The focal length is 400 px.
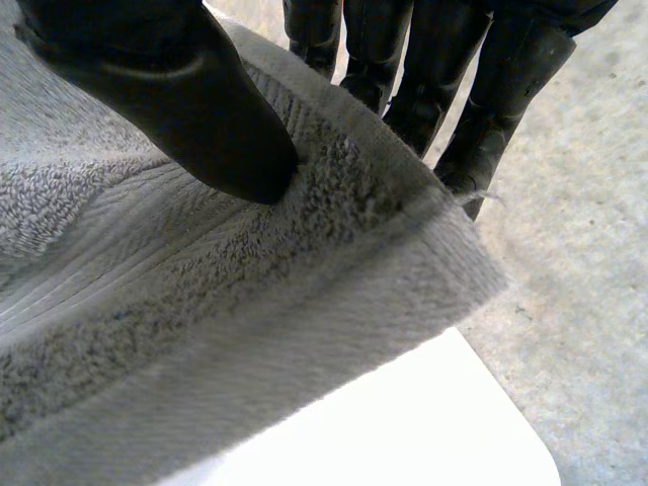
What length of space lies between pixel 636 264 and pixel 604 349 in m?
0.130

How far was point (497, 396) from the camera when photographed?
2.078ft

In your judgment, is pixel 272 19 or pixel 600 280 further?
pixel 272 19

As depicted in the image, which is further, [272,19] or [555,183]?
[272,19]

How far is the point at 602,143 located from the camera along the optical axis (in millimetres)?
517

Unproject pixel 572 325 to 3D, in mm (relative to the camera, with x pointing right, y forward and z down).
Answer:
(368, 578, 126)

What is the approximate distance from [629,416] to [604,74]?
470 mm

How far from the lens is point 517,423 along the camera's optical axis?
0.621 metres

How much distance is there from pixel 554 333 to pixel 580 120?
307 millimetres

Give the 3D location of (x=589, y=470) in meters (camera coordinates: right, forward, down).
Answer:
(0.410, 0.602, 0.352)

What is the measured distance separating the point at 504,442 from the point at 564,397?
0.405ft

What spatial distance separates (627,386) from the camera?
55.3 centimetres

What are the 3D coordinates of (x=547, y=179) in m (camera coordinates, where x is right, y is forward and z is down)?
(0.321, 0.561, -0.085)

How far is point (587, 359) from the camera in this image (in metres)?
0.575

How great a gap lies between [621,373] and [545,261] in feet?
0.597

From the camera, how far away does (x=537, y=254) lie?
58.8 cm

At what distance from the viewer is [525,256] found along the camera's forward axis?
597 mm

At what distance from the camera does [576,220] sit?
21.66 inches

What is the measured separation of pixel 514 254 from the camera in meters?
0.605

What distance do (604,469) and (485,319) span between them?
269 mm

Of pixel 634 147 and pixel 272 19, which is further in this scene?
pixel 272 19
